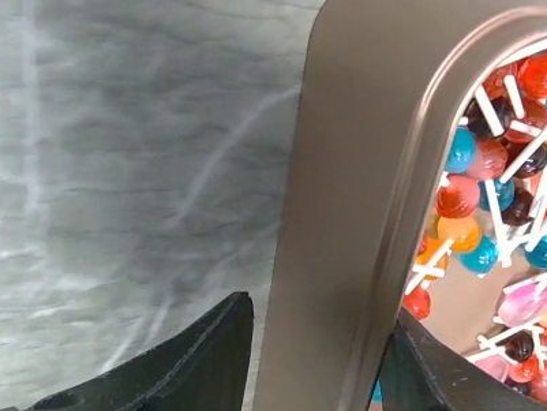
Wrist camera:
Quick one: fingertip distance to the rectangular bronze-brown metal tin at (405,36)?
(A) 16.7 cm (B) 11.3 cm (C) 7.6 cm (D) 24.7 cm
C
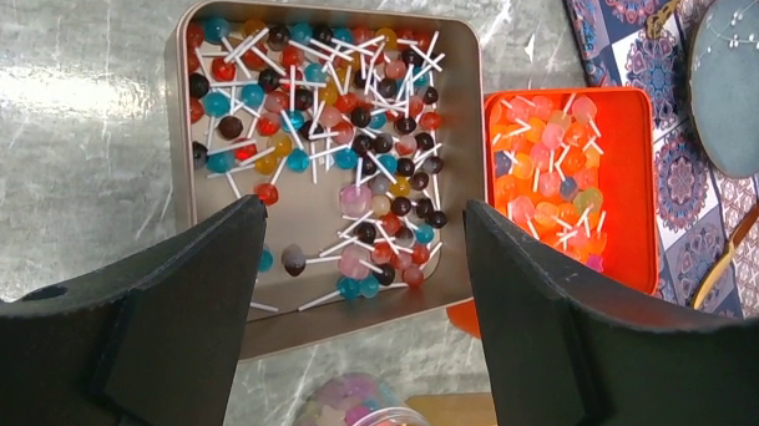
Quick one: fingertip distance to the jar?
(A) 68.9 cm (B) 38.1 cm (C) 11.7 cm (D) 21.1 cm
D
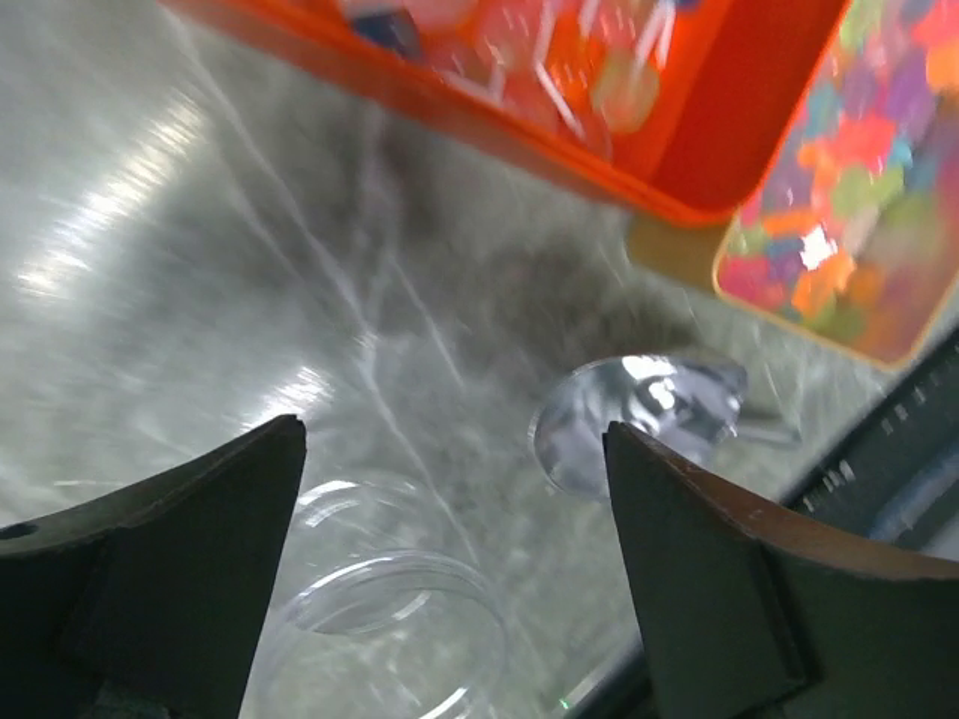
Quick one: fingertip distance to the shiny metal scoop?
(A) 58.6 cm (B) 12.2 cm (C) 26.8 cm
B
